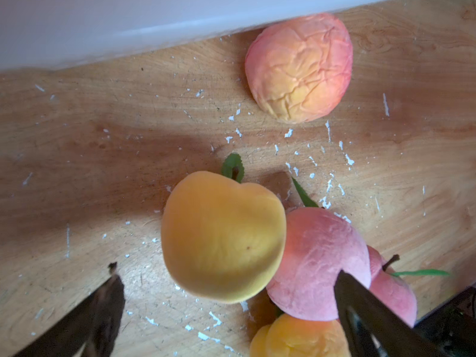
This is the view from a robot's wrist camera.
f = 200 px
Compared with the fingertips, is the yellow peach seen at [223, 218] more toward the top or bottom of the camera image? Top.
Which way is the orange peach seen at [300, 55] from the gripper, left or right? Right.
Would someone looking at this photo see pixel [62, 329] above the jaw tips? Nope.
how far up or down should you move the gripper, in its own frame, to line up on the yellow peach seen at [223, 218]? 2.3 cm up.
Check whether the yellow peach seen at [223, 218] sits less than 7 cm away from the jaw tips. Yep.
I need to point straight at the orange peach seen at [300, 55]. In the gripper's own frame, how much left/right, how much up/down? 4.8 cm right and 9.1 cm up.
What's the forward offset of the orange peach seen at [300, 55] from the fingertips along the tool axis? Approximately 7.8 cm.
